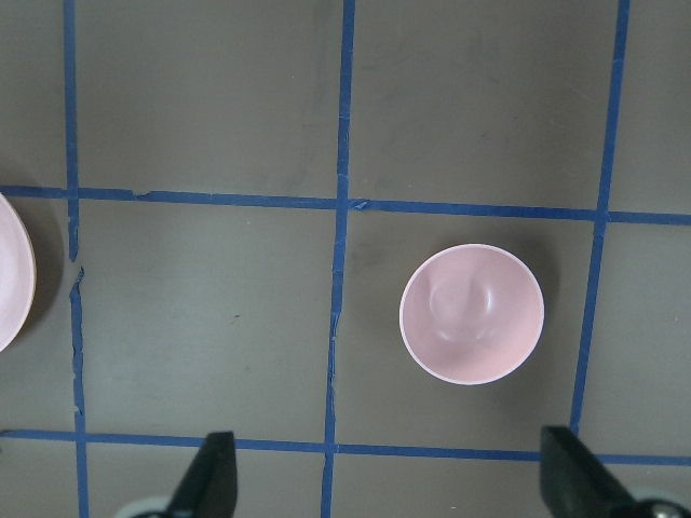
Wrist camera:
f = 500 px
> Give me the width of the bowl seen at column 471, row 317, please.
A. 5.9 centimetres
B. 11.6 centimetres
B
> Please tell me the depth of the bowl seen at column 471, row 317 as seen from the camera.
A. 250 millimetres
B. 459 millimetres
B
